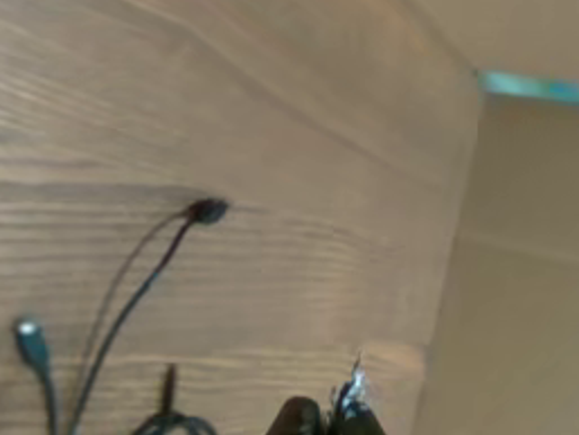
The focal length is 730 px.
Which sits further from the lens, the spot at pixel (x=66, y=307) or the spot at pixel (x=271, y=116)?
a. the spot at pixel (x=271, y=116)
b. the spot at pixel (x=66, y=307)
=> a
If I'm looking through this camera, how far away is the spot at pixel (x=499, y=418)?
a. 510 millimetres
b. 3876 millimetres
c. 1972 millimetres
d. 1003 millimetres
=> d
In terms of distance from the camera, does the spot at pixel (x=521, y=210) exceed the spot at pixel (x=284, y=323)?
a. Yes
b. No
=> a
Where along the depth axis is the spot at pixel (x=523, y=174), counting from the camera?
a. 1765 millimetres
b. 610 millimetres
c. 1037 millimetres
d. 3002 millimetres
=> c
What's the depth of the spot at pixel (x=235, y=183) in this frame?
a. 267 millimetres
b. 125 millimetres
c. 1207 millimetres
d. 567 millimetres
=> d
